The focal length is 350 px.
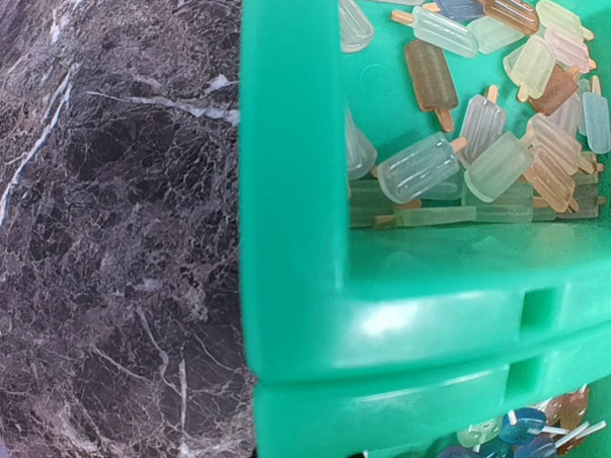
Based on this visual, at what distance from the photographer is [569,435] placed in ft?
0.35

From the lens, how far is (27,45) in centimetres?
15.4

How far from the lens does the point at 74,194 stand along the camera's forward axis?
0.512ft

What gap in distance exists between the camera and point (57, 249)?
0.526ft

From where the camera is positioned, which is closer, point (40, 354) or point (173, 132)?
point (173, 132)

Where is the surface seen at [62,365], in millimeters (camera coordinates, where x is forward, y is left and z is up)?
(167, 150, -84)

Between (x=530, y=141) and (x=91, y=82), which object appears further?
(x=91, y=82)

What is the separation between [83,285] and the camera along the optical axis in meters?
0.16

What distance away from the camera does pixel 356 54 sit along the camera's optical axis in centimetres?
10.8

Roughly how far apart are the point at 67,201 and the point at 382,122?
0.16 meters

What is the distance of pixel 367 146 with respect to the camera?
0.354 feet

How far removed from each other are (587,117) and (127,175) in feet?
0.70

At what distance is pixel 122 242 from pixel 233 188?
2.53 inches

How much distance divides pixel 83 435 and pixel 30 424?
0.07 metres

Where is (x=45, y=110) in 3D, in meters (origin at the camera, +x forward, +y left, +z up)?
(0.155, 0.151, 0.069)

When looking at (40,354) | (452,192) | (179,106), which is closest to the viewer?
(452,192)

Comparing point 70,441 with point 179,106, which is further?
point 70,441

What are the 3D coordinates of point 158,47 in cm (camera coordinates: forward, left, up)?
(14.5, 7.2, 9.0)

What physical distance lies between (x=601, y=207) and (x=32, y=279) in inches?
11.90

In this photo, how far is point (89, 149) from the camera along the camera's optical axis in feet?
0.50

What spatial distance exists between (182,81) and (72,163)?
0.250 ft

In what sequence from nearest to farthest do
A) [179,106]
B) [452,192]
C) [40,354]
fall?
1. [452,192]
2. [179,106]
3. [40,354]

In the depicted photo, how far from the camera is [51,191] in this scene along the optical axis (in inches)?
6.22
